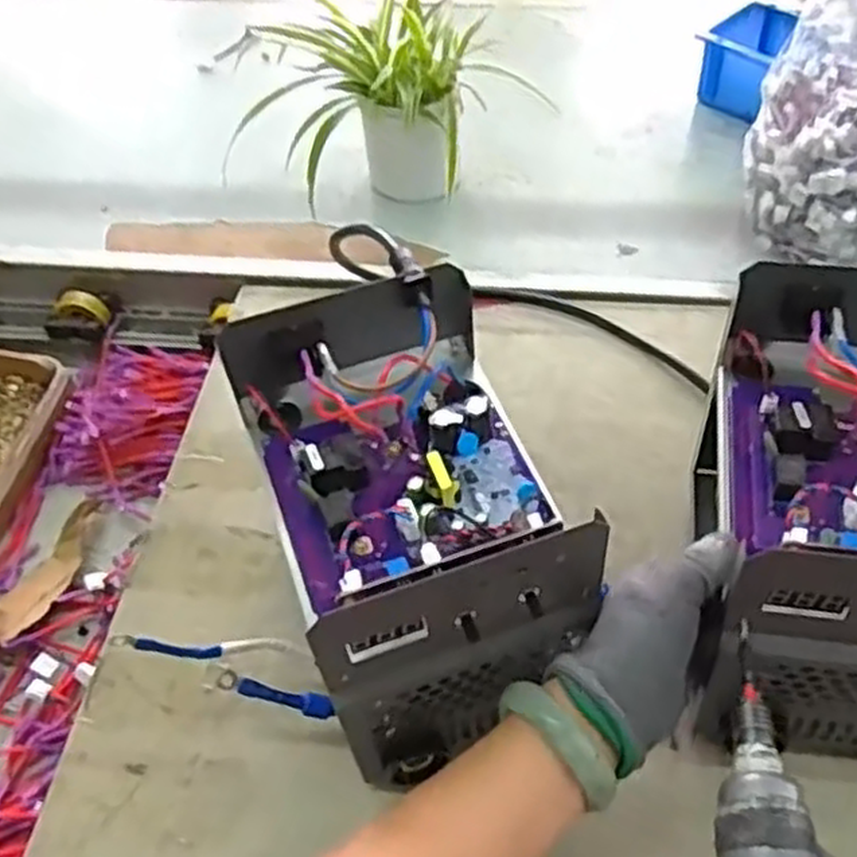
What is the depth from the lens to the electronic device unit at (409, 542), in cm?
51.6
